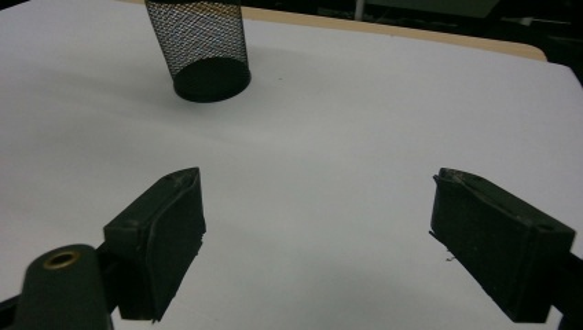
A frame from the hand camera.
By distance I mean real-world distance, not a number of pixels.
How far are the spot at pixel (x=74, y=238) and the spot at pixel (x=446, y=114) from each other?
Around 315 mm, point to point.

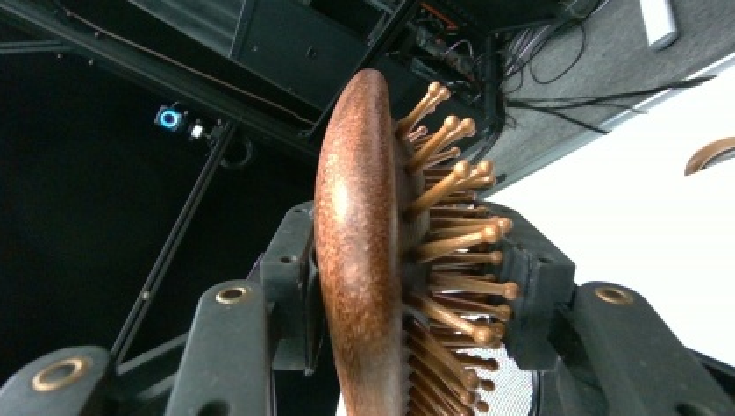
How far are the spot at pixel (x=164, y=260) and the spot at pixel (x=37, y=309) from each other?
Around 335 mm, point to point.

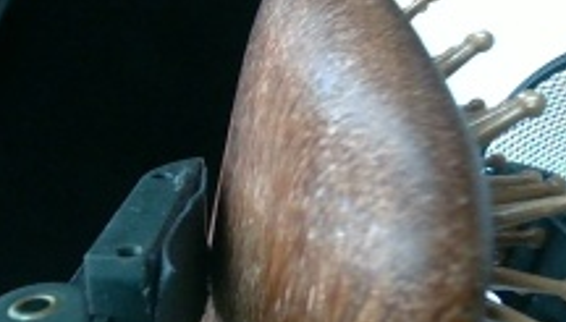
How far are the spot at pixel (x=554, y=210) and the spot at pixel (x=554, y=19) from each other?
Around 310 mm, point to point.

